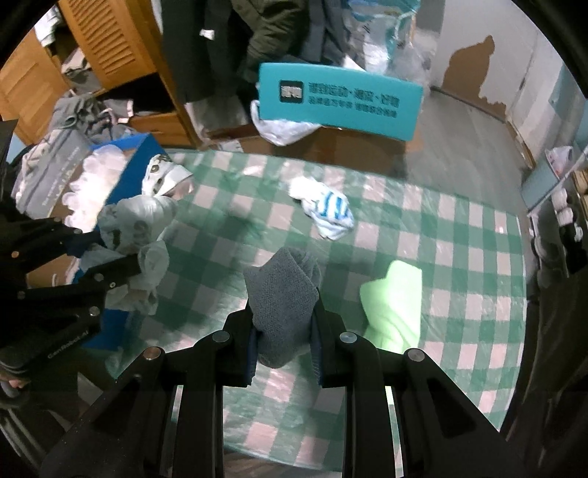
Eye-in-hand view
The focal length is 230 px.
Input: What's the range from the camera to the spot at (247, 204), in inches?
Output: Looks like 12.4 in.
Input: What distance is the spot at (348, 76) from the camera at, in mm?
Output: Depth: 348 mm.
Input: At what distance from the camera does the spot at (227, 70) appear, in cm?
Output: 44.3 cm.
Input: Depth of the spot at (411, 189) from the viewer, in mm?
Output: Roughly 284 mm from the viewpoint.
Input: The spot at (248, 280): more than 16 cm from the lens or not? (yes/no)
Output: No.
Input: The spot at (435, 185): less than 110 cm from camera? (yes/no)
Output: Yes.
